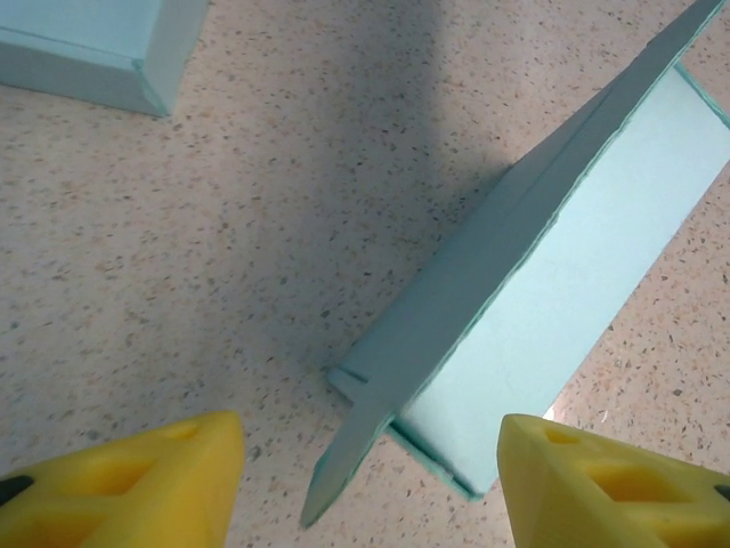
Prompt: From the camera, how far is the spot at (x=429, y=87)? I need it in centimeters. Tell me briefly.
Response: Depth: 25.1 cm.

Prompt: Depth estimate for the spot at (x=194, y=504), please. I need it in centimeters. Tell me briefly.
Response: About 7.1 cm.

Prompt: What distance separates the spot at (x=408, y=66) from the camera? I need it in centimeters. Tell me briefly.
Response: Around 25.2 cm.

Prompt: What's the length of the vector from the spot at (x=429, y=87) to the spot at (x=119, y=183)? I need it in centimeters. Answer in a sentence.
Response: My estimate is 17.4 cm.

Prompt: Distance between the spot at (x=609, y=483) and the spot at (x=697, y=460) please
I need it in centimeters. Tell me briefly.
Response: Straight line: 21.6 cm.

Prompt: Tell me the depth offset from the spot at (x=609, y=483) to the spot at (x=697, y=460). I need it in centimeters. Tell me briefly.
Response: Close to 15.8 cm.

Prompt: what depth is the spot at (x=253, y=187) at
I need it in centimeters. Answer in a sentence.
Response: It's 22.9 cm away.

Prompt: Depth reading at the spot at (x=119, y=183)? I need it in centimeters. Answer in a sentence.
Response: That's 22.1 cm.

